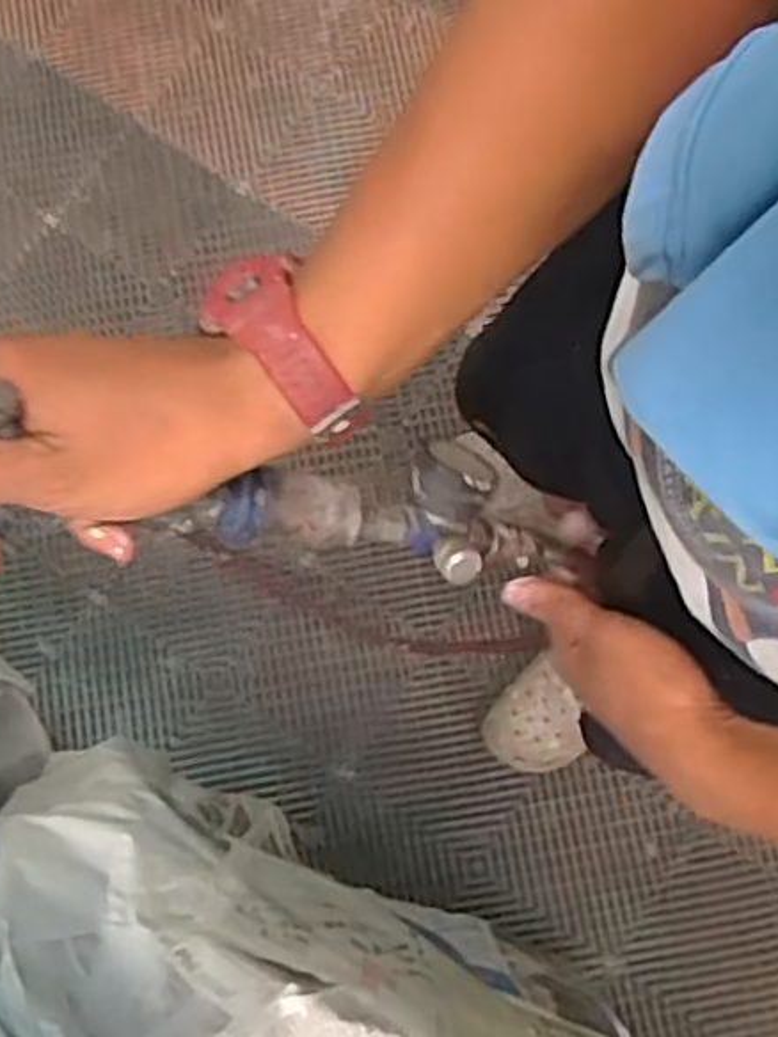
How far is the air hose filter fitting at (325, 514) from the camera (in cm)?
49.8
